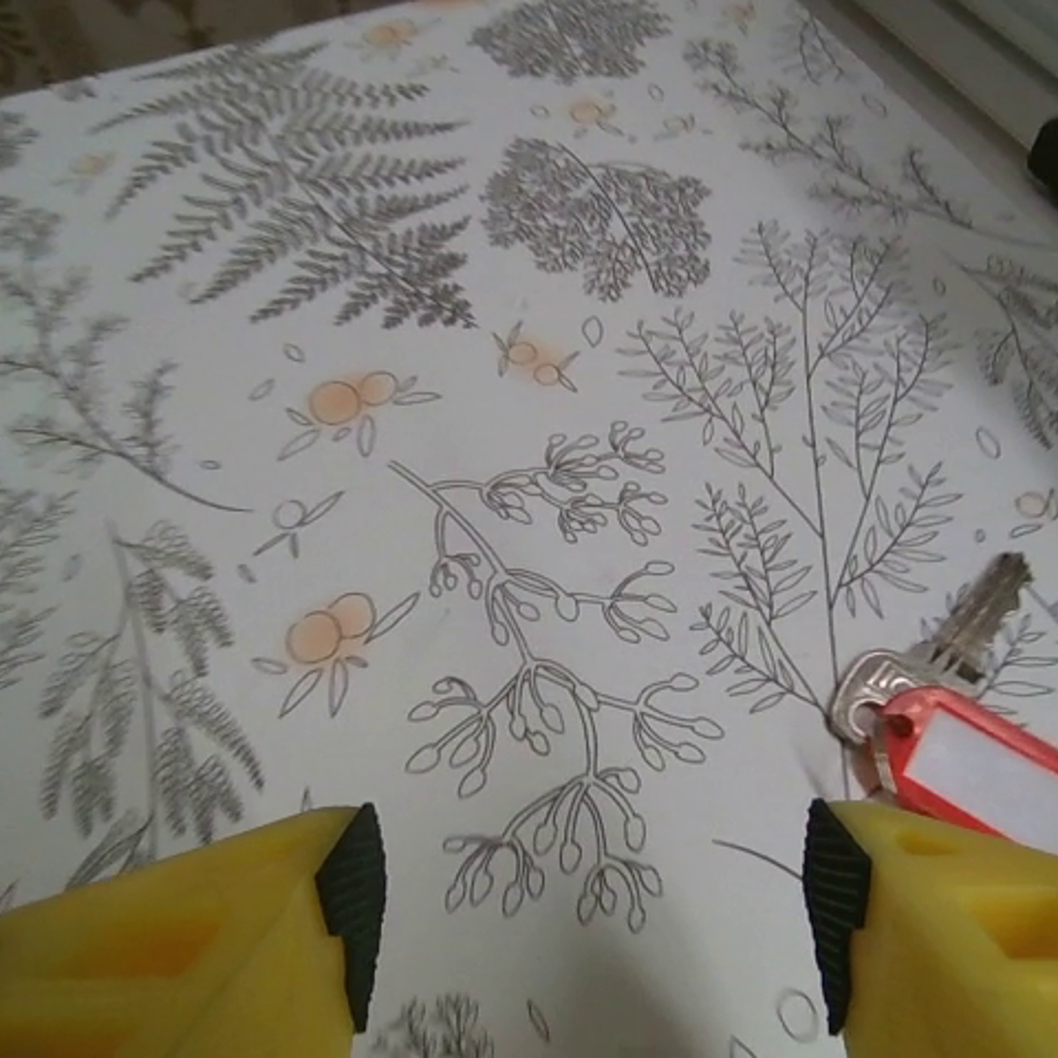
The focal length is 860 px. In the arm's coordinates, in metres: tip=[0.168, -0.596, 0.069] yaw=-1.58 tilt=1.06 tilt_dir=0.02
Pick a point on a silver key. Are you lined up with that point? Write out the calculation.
Silver key: pixel (951, 660)
Going straight down, the gripper lands at: (612, 925)
Offset right in the image ~ 0.062 m
Offset up in the image ~ 0.043 m
Image right, in the arm's axes = (cos(yaw), sin(yaw)) = (cos(-1.58), sin(-1.58)) = (-0.009, -1.000)
Image up, in the arm's axes = (-sin(yaw), cos(yaw)) = (1.000, -0.009)
Move = offset right * image right + offset up * image up = 0.062 * (-0.009, -1.000) + 0.043 * (1.000, -0.009) = (0.042, -0.062) m
Goal = tip + move = (0.168, -0.596) + (0.042, -0.062) = (0.210, -0.658) m
Length of the move = sqrt(0.042**2 + (-0.062)**2) = 0.075 m
Lined up (within 0.02 m)? 0.075 >= 0.02, so no
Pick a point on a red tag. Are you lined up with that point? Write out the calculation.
Red tag: pixel (959, 765)
Going straight down, the gripper lands at: (612, 925)
Offset right in the image ~ 0.058 m
Offset up in the image ~ 0.023 m
Image right, in the arm's axes = (cos(yaw), sin(yaw)) = (cos(-1.58), sin(-1.58)) = (-0.009, -1.000)
Image up, in the arm's axes = (-sin(yaw), cos(yaw)) = (1.000, -0.009)
Move = offset right * image right + offset up * image up = 0.058 * (-0.009, -1.000) + 0.023 * (1.000, -0.009) = (0.022, -0.058) m
Goal = tip + move = (0.168, -0.596) + (0.022, -0.058) = (0.190, -0.654) m
Length of the move = sqrt(0.022**2 + (-0.058)**2) = 0.062 m
Lined up (within 0.02 m)? 0.062 >= 0.02, so no
